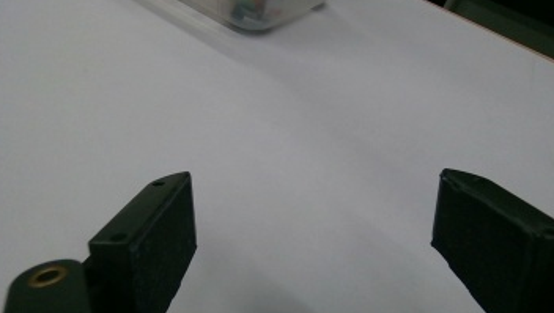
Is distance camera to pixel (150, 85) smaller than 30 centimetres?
yep
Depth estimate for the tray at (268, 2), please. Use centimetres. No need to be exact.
24 centimetres
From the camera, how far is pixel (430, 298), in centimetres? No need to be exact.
14 centimetres
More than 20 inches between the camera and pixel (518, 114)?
nope
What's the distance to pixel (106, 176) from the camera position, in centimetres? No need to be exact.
15 centimetres
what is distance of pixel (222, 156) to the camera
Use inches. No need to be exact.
7 inches
